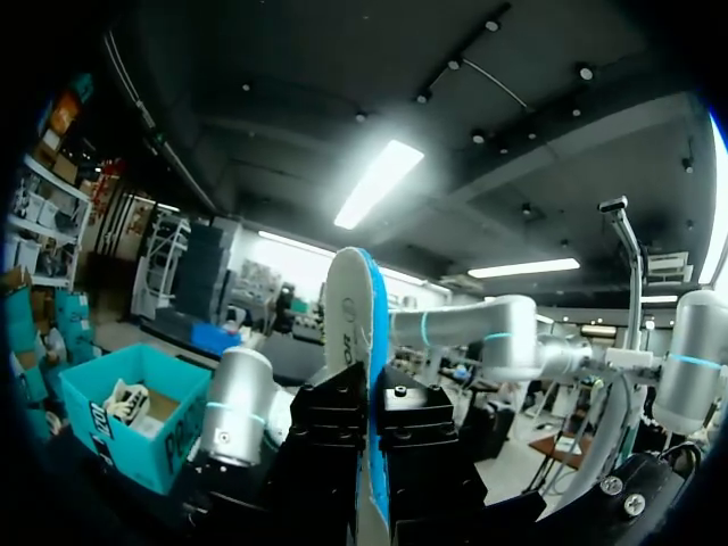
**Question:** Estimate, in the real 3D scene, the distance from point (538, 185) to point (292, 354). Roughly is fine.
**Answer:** 3.1 m

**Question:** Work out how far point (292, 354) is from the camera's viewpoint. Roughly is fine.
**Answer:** 1.8 m

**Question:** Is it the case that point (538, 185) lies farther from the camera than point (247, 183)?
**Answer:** no

